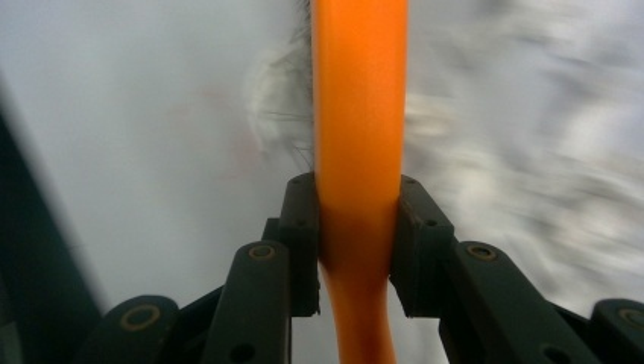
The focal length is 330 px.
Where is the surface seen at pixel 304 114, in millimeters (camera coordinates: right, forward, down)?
(-8, 160, -32)

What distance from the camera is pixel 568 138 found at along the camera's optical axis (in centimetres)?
14.5

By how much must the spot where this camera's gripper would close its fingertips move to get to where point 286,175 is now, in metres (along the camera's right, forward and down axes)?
(-0.026, 0.050, -0.010)

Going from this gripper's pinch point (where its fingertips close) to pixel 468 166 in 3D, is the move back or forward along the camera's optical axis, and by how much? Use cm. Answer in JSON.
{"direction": "forward", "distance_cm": 3.9}

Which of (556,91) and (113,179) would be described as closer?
(556,91)

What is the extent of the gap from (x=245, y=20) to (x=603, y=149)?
0.17 metres

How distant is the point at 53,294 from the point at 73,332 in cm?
2.4

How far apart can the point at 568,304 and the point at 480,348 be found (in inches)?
4.93

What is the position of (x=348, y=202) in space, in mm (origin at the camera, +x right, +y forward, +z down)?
(7, 86, 5)

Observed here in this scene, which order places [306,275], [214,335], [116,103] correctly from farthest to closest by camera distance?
[116,103]
[306,275]
[214,335]

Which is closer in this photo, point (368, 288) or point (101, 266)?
point (368, 288)

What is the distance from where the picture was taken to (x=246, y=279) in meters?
0.06

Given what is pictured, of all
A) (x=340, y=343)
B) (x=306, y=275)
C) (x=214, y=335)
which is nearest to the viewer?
(x=214, y=335)

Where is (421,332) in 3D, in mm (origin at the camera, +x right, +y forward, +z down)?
(48, 156, 72)

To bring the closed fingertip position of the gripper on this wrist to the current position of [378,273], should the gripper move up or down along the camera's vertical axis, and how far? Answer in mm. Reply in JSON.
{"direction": "down", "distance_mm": 19}

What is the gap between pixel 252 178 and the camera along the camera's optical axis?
0.16 meters

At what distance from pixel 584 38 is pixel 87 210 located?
255 mm

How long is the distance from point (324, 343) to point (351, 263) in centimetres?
9.5

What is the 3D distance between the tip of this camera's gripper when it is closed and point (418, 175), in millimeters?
56

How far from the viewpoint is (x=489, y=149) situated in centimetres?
15.0

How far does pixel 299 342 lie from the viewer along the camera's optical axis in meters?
0.17

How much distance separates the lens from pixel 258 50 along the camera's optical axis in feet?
0.53

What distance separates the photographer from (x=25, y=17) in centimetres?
17.4

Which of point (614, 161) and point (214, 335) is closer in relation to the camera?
point (214, 335)

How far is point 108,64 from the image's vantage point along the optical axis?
6.69 inches

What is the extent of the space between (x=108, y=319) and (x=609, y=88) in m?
0.20

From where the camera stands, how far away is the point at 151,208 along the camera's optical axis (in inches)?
6.76
